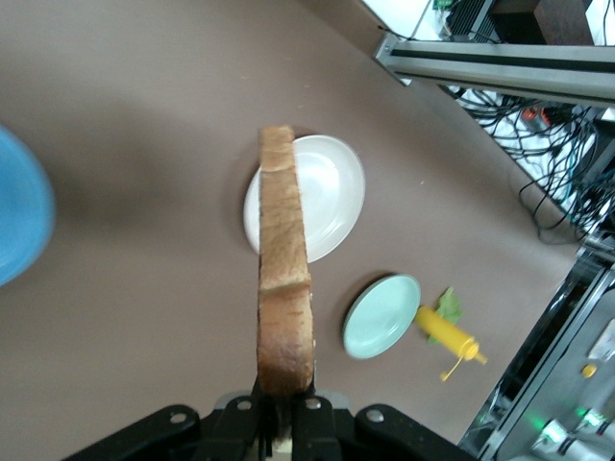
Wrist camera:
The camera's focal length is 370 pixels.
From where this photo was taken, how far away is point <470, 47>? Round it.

Around 0.44 metres.

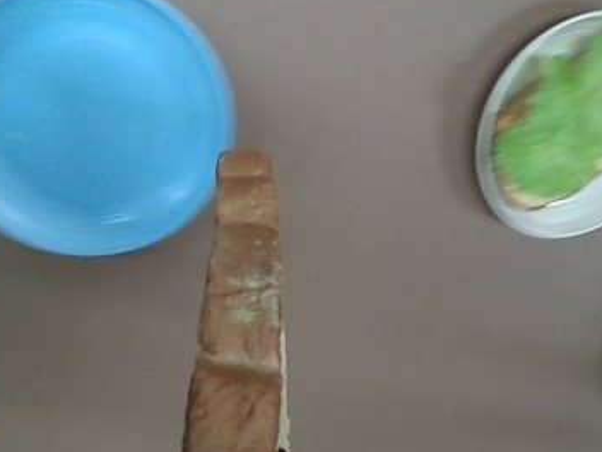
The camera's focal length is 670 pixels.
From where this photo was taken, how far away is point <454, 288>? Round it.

Around 0.64 metres.

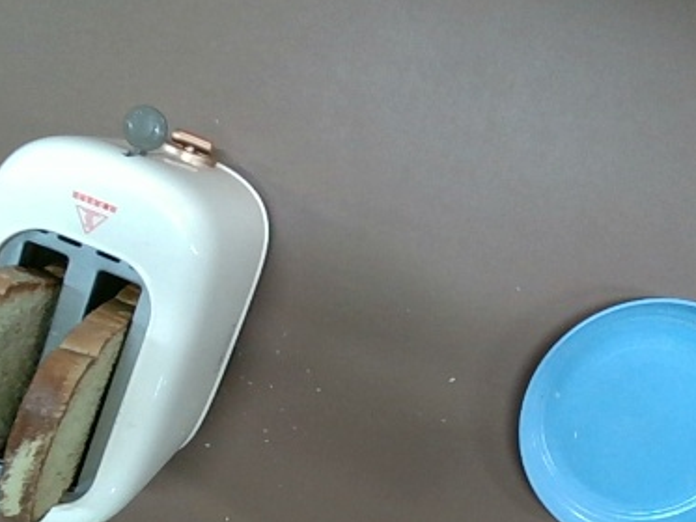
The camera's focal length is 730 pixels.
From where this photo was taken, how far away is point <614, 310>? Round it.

Around 0.51 metres.

